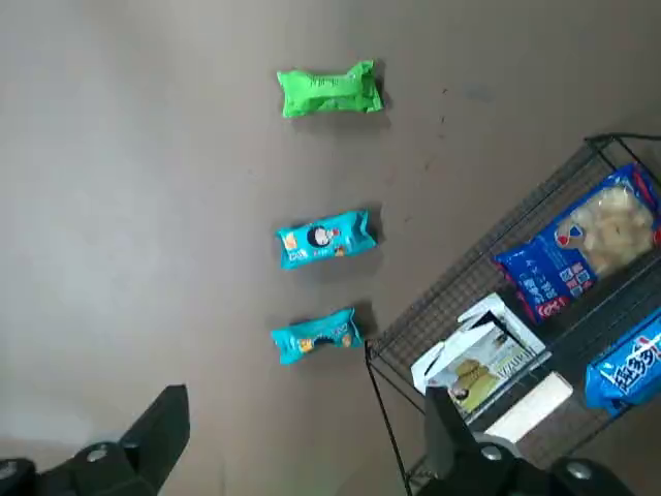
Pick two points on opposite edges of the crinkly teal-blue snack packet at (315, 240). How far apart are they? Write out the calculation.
Physical span ≈ 11.3 cm
Opposite edges: (281, 248), (366, 230)
Apparent span = √((366 - 281)² + (248 - 230)²) = 87 px
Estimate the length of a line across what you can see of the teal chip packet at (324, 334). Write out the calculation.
Physical span ≈ 10.8 cm
Opposite edges: (279, 347), (356, 326)
Apparent span = √((356 - 279)² + (347 - 326)²) = 80 px
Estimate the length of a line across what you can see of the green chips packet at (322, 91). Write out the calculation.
Physical span ≈ 11.4 cm
Opposite edges: (284, 97), (375, 85)
Apparent span = √((375 - 284)² + (97 - 85)²) = 92 px
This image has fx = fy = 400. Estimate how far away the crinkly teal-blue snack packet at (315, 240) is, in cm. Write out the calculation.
Depth = focal length × physical span / apparent span = 400 × 11.3 / 87 = 52.0 cm
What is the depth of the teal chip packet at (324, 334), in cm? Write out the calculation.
Depth = focal length × physical span / apparent span = 400 × 10.8 / 80 = 54.0 cm
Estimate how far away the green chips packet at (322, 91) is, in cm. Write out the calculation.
Depth = focal length × physical span / apparent span = 400 × 11.4 / 92 = 49.6 cm
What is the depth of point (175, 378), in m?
0.609
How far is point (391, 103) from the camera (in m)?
0.511
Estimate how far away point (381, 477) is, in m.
0.612
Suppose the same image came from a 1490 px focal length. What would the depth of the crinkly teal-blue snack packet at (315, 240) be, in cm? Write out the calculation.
Depth = focal length × physical span / apparent span = 1490 × 11.3 / 87 = 193.5 cm
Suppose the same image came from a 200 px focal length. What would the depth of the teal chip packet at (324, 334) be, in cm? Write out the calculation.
Depth = focal length × physical span / apparent span = 200 × 10.8 / 80 = 27.0 cm
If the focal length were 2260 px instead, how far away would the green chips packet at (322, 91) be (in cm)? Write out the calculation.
Depth = focal length × physical span / apparent span = 2260 × 11.4 / 92 = 280.0 cm
